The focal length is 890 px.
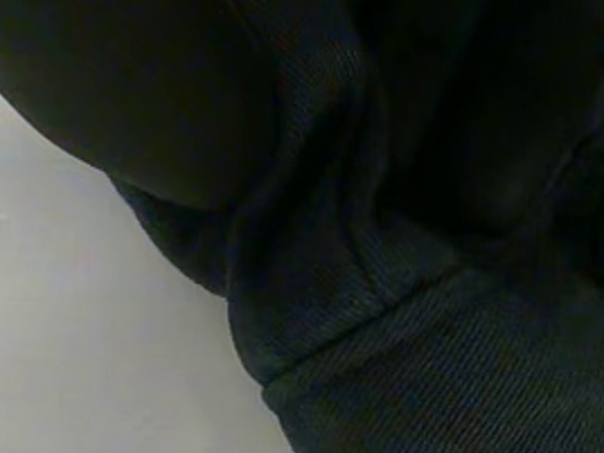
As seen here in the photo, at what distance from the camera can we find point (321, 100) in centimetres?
10.7

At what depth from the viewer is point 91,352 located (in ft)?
0.396

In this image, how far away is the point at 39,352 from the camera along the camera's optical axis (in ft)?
0.389

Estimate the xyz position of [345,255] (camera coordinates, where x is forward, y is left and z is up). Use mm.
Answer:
(106, -5, -4)

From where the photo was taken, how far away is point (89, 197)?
0.415 feet

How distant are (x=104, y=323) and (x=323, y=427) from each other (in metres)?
0.034

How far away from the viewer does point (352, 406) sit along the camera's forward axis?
0.354 feet

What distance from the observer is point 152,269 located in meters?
0.127

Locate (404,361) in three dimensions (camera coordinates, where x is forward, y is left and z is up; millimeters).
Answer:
(108, -13, -17)

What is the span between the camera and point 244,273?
109 millimetres

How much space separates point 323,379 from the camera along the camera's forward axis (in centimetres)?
10.8

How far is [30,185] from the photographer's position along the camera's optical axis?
12.4cm

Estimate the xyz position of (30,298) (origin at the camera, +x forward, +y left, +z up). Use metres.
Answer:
(0.120, 0.036, -0.010)
